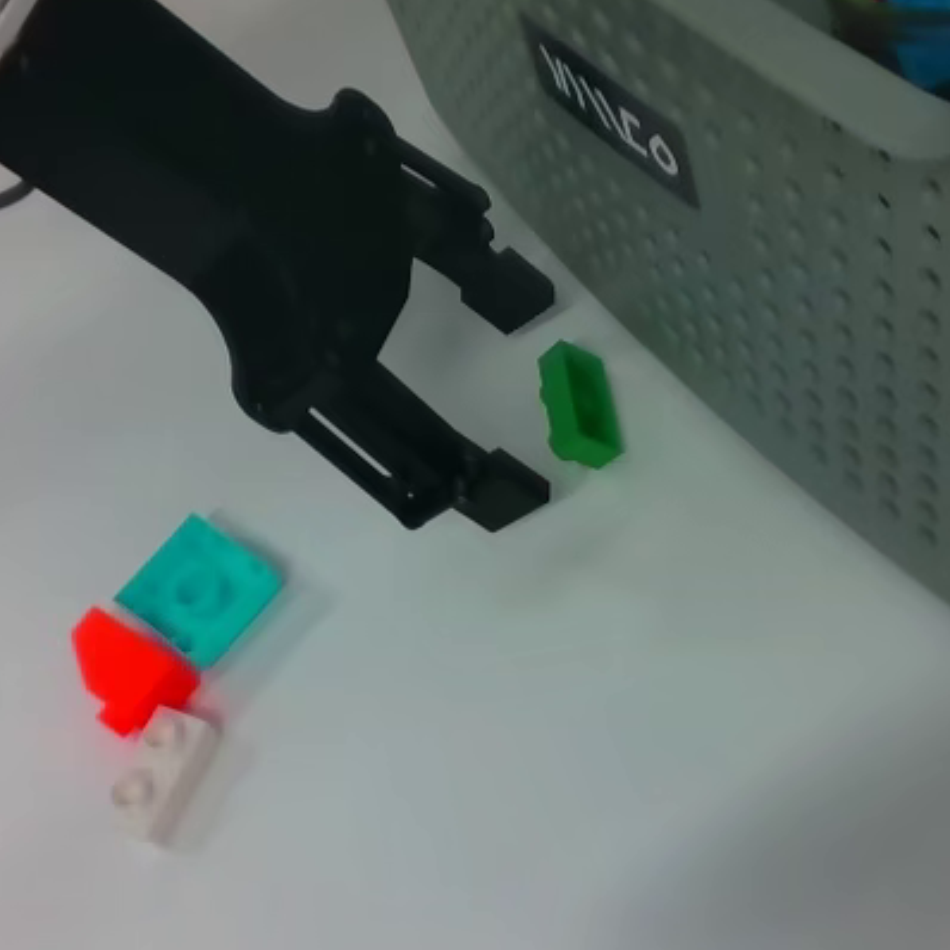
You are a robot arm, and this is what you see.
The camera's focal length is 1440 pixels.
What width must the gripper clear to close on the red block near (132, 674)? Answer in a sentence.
It measures about 3.0 centimetres.
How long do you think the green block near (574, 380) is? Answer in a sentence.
It's about 3.4 centimetres long.
